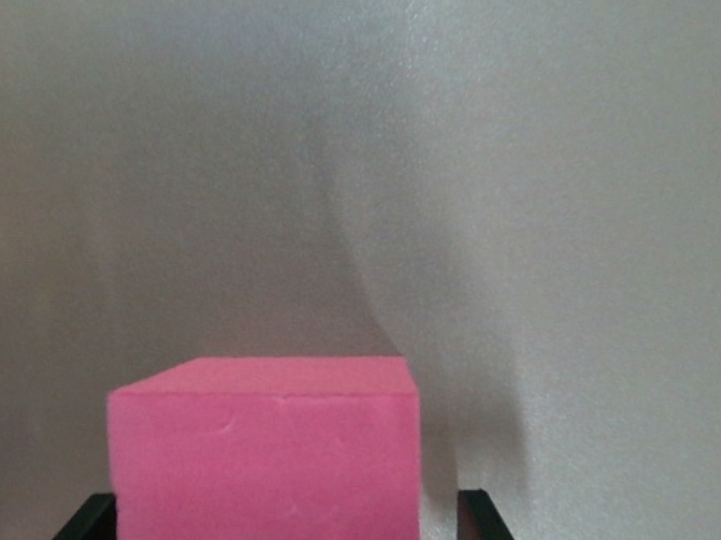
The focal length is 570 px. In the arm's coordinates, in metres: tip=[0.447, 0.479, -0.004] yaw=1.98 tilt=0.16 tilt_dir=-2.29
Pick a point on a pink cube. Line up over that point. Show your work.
Pink cube: pixel (265, 474)
Going straight down, the gripper lands at: (292, 500)
Error right in the picture ≈ 0.002 m
Error up in the picture ≈ 0.023 m
Picture right, in the arm's axes = (cos(yaw), sin(yaw)) = (cos(1.98), sin(1.98)) = (-0.398, 0.917)
Picture up, in the arm's axes = (-sin(yaw), cos(yaw)) = (-0.917, -0.398)
Move = error right × picture right + error up × picture up = 0.002 × (-0.398, 0.917) + 0.023 × (-0.917, -0.398) = (-0.022, -0.007) m
Target = tip + move = (0.447, 0.479) + (-0.022, -0.007) = (0.425, 0.472) m
Distance to move = √((-0.022)² + (-0.007)²) = 0.023 m
Lined up before the move (within 0.02 m)? 0.023 ≥ 0.02, so no
